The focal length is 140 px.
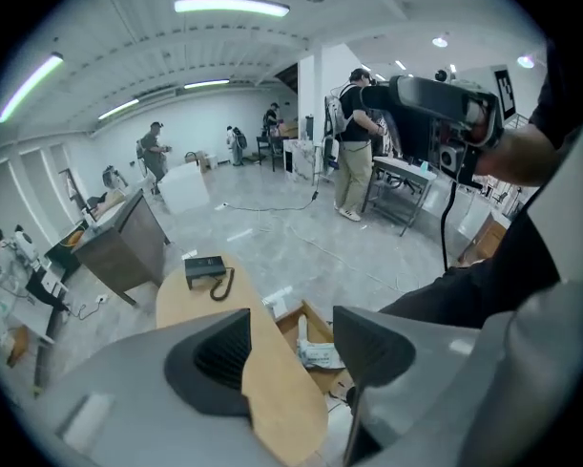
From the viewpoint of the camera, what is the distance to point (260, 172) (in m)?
3.56

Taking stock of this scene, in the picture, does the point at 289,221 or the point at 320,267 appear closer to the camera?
the point at 320,267

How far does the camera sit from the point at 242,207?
6.943 ft

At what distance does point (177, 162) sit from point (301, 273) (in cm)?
522.0

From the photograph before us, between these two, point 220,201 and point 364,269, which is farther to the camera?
point 220,201

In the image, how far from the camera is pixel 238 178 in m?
3.27

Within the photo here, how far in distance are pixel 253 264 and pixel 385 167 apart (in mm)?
1785

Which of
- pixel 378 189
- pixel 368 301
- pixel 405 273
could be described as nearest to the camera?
pixel 368 301

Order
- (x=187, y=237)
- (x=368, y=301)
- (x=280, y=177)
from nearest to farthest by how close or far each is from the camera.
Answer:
(x=368, y=301) < (x=187, y=237) < (x=280, y=177)

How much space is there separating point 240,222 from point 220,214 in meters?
0.43

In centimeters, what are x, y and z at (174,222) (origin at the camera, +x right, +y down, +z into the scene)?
(-181.1, -17.3, 185.7)

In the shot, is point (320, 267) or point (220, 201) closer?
point (320, 267)

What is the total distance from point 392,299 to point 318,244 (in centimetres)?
86.1

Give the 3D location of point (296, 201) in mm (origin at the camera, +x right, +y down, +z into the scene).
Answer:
(76, -513, 2238)

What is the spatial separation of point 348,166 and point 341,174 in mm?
164

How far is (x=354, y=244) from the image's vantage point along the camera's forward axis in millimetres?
1459

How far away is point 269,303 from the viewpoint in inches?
39.59

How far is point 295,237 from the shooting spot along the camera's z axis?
61.84 inches

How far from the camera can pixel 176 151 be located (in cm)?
348.7

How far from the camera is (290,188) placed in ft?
8.60

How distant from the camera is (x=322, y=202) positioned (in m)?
2.18

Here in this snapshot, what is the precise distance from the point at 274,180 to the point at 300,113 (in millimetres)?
1730

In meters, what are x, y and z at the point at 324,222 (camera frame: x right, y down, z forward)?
(0.422, -0.146, 1.789)
